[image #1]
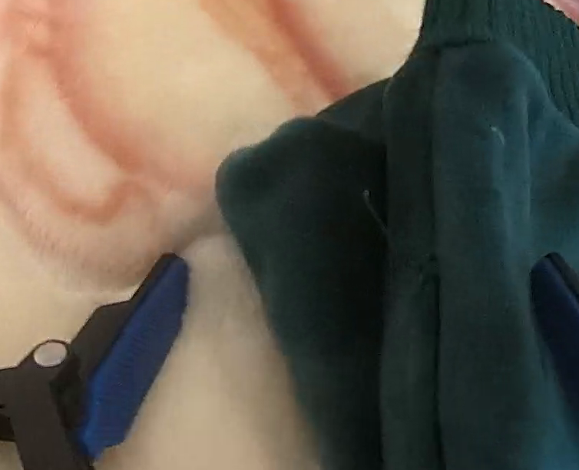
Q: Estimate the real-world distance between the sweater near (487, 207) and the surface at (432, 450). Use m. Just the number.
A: 0.051
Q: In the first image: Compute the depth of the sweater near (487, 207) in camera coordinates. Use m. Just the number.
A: 0.089
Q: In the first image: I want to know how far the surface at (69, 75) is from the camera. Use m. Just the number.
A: 0.103
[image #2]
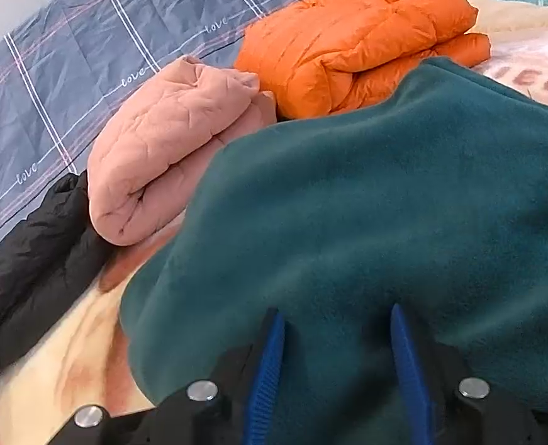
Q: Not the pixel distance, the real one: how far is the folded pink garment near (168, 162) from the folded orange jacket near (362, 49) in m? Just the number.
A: 0.204
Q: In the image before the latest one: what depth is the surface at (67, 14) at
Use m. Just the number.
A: 0.107
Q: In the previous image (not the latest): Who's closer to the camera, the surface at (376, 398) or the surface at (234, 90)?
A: surface at (376, 398)
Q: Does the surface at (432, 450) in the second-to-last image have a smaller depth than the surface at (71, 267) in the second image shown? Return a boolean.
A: true
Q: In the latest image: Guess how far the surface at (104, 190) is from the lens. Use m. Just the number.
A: 0.336
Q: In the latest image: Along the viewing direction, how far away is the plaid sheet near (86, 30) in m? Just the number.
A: 0.845
